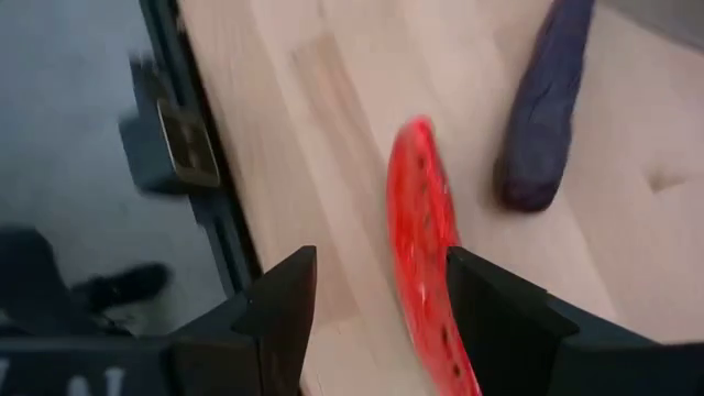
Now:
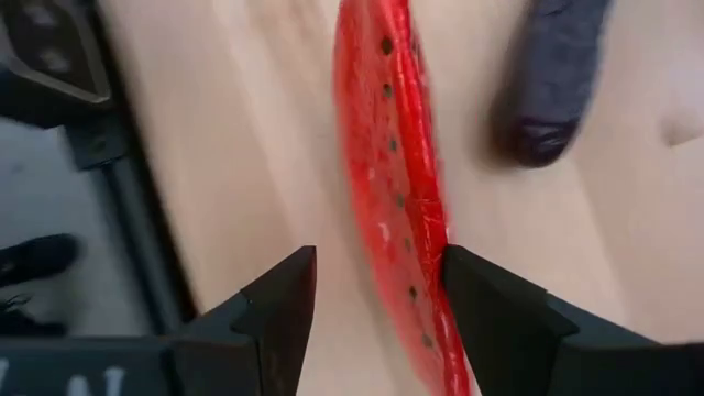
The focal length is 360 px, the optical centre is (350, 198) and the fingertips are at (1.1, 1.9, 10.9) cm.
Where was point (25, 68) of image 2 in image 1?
[181, 168]
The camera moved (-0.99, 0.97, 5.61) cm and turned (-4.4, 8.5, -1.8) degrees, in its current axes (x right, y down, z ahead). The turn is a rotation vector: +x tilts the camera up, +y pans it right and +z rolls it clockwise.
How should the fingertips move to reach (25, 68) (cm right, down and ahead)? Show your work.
Same point in image 1: (181, 168)
Lens distortion: small
Corrected for the turn = (181, 168) rotated by (4.4, -8.5, 1.8) degrees = (110, 129)
Parallax in x = 110 - 25 = 85 px
Pixels from centre = 110 - 350 = -240 px
Depth = (focal length * move right - pixels from centre * move ahead) / parallax = (360 * (-0.99) - (-240) * 5.61) / 85 = (-356.4 - (-1346.4)) / 85 = 990 / 85 = 11.6 cm
Right of the camera: about -10.6 cm
Down from the camera: about -4.3 cm
Offset = (right, down, depth) - fingertips = (-10.6, -4.3, 11.6) - (1.1, 1.9, 10.9) = (-11.7, -6.2, 0.7) cm
Between the fingers? no
